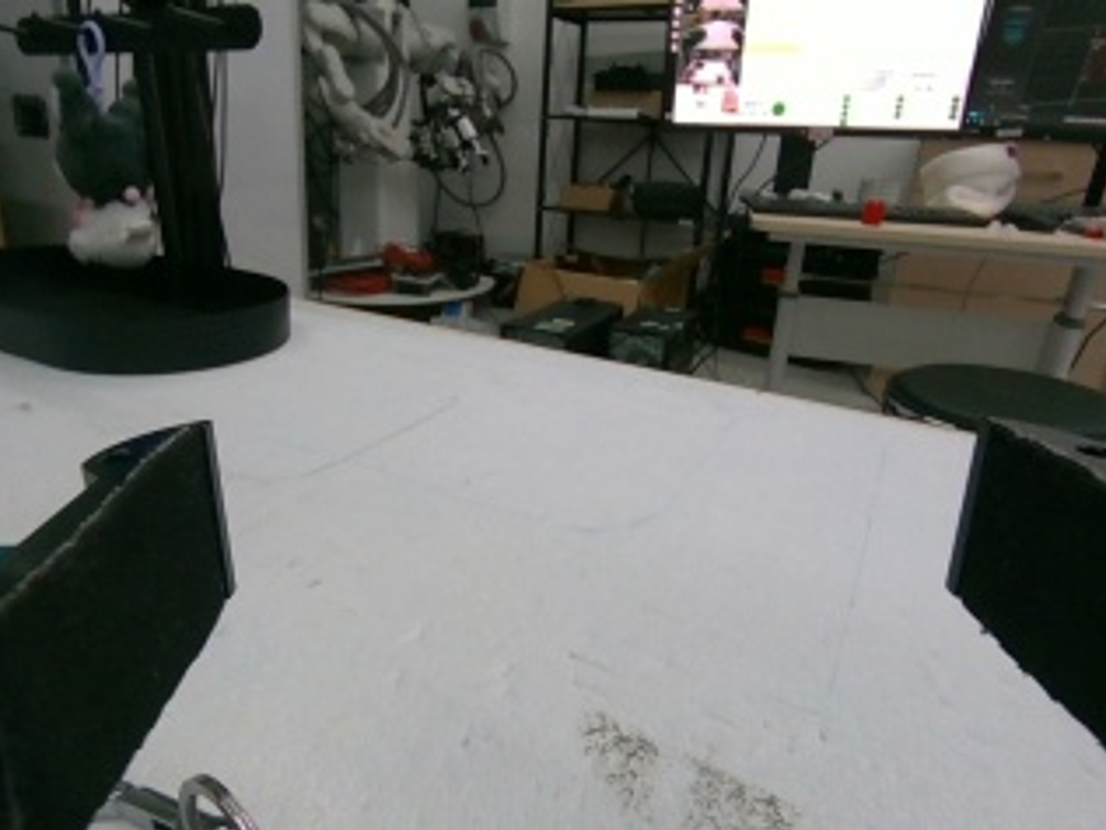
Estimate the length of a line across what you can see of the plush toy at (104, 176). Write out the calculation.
True size ≈ 10.8 cm
Edge pixels: (95, 99), (115, 266)
Size in pixels = √((115 - 95)² + (266 - 99)²) = 168 px
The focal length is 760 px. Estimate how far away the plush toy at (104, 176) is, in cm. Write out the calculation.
Distance = focal length × true size / size in pixels = 760 × 10.8 / 168 = 48.9 cm
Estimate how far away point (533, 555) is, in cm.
25.6
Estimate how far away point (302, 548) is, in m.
0.255
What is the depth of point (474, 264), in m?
3.321
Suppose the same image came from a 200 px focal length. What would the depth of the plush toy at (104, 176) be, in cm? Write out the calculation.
Distance = focal length × true size / size in pixels = 200 × 10.8 / 168 = 12.9 cm
